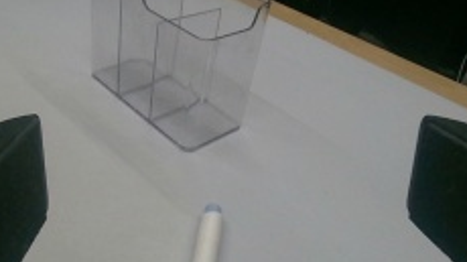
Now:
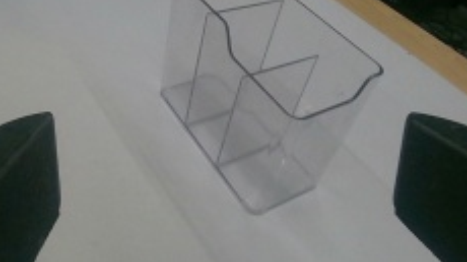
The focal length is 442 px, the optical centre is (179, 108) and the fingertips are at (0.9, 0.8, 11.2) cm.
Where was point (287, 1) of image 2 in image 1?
out of view
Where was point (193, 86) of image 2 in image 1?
[120, 68]
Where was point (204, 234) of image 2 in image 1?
[145, 171]
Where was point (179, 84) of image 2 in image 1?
[107, 67]
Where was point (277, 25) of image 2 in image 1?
out of view
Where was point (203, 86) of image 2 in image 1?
[129, 67]
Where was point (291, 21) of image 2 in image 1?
out of view
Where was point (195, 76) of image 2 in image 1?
[120, 58]
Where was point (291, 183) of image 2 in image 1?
[217, 126]
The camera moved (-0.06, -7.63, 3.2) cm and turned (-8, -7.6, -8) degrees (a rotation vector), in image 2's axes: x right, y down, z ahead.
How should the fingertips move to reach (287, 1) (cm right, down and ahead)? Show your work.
Same point in image 1: out of view, so can't triangulate
Depth: about 28.3 cm
Right of the camera = (x - centre x) * depth / focal length = (287 - 179) * 28.3 / 442 = 6.9 cm
Down from the camera = (y - centre y) * depth / focal length = (1 - 108) * 28.3 / 442 = -6.9 cm
From the fingertips = (right, down, depth) - fingertips = (6.9, -6.9, 28.3) - (0.9, 0.8, 11.2) = (6.0, -7.7, 17.1) cm
Would the fingertips close on that exact spot? no
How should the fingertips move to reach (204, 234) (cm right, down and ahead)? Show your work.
Same point in image 1: (145, 171)
Lens distortion: small
Corrected for the turn = (145, 171) rotated by (8, 7.6, 8) degrees = (200, 108)
Shift in y = 108 - 234 = -126 px
Pixels from centre = 108 - 108 = 0 px
Depth = (focal length * move down - pixels from centre * move ahead) / shift = (442 * (-7.63) - 0 * 3.2) / (-126) = (-3372.46 - 0) / (-126) = -3372.46 / (-126) = 26.8 cm
Right of the camera = (x - centre x) * depth / focal length = (204 - 179) * 26.8 / 442 = 1.5 cm
Down from the camera = (y - centre y) * depth / focal length = (234 - 108) * 26.8 / 442 = 7.6 cm
From the fingertips = (right, down, depth) - fingertips = (1.5, 7.6, 26.8) - (0.9, 0.8, 11.2) = (0.6, 6.8, 15.6) cm
Would the fingertips close on that exact spot? no
